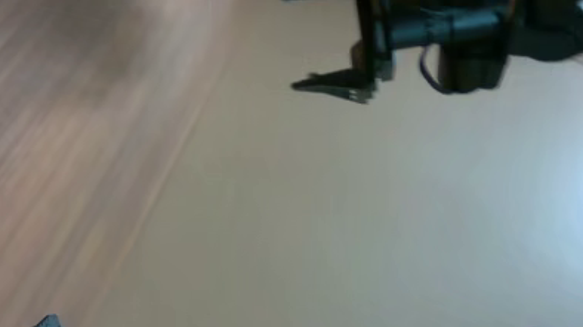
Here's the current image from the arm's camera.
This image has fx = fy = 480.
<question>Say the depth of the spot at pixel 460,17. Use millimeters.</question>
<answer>Maybe 438 mm.</answer>
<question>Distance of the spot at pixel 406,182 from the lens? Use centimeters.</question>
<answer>I'd estimate 83 cm.</answer>
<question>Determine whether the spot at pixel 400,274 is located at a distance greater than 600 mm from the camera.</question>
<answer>yes</answer>
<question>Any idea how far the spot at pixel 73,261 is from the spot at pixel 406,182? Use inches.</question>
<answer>Roughly 22 in.</answer>
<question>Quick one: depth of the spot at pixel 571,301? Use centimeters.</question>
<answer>Somewhere near 78 cm.</answer>
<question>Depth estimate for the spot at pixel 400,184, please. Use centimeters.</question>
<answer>The depth is 83 cm.</answer>
